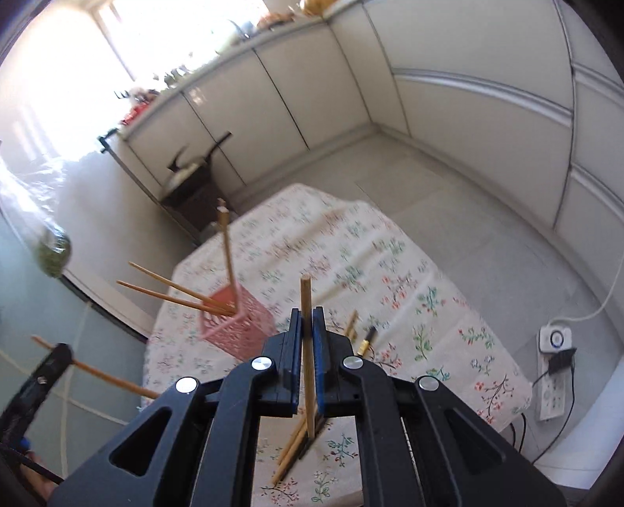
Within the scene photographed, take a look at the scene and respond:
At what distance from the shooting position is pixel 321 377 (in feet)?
0.235

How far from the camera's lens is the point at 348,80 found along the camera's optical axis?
1038mm

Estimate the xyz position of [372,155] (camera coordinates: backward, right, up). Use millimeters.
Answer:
(-1121, 304, 490)

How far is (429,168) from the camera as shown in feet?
2.892

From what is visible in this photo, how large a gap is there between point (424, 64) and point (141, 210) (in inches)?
49.53

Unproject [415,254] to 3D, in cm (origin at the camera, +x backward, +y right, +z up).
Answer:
(-34.9, 16.0, -0.1)

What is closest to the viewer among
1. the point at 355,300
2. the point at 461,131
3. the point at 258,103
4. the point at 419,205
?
the point at 355,300

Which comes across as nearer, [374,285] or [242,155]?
[374,285]

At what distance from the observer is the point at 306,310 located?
11.6cm

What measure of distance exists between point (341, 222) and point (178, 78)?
5.577ft

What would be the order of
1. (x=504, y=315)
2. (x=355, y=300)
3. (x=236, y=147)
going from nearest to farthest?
1. (x=355, y=300)
2. (x=504, y=315)
3. (x=236, y=147)

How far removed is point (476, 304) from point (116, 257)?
1.112 meters

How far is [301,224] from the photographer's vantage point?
1.642ft

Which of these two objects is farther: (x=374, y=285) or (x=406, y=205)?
(x=406, y=205)

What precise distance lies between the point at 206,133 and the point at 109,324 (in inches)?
39.31

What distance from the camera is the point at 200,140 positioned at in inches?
41.52

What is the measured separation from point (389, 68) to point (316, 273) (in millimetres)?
882

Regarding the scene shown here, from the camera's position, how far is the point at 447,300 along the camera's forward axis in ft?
0.915

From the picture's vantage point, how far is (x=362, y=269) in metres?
0.372

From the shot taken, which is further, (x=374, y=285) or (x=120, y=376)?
(x=120, y=376)

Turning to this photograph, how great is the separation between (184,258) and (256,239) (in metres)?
0.747

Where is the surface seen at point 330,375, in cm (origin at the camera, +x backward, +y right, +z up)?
(-7.2, 0.6, -4.0)

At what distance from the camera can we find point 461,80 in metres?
0.441
